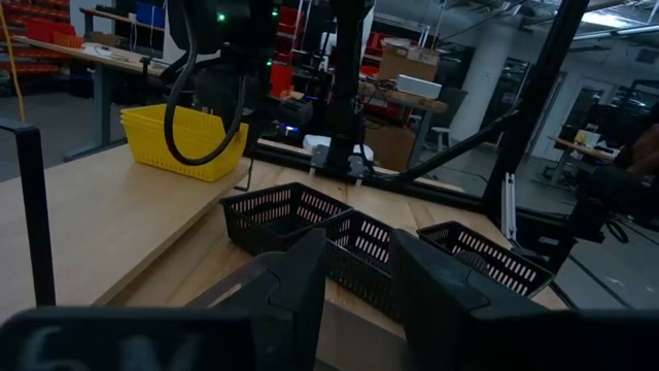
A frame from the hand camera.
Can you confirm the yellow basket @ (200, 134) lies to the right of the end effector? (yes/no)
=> No.
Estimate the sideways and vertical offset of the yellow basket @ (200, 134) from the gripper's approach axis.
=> It's 20.3 cm to the left and 3.6 cm down.
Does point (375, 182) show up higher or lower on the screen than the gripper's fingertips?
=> In the image, point (375, 182) appears higher than the gripper's fingertips.
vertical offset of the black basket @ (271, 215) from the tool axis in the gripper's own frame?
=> For the arm to point straight at the black basket @ (271, 215), its up/down shift in the end effector's frame is 15.8 cm down.
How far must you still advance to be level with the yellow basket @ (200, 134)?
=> About 38.4 cm along the axis.
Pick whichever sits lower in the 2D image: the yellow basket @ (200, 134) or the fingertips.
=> In the 2D image, the fingertips appear lower than the yellow basket @ (200, 134).
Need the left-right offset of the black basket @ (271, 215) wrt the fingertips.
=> Just about 10.4 cm to the left.
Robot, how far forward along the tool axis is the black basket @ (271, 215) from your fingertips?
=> 36.8 cm ahead.
